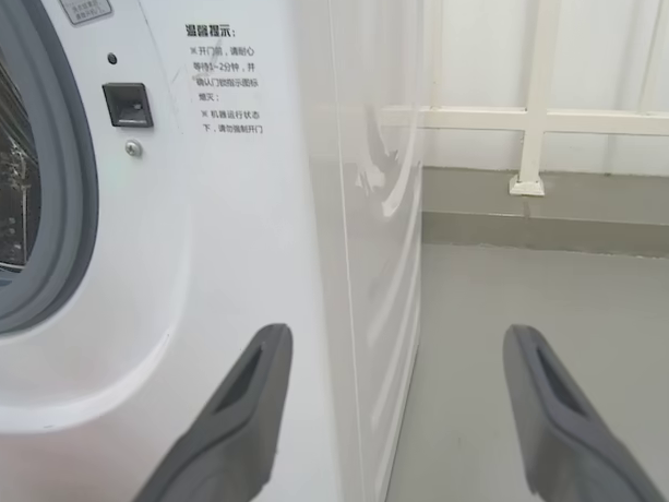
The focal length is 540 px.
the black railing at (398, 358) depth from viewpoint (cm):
Can't see any black railing.
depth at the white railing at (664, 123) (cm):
100.8
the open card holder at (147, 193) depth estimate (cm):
Not in view.
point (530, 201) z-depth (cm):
108.8
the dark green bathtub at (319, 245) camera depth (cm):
No dark green bathtub visible.
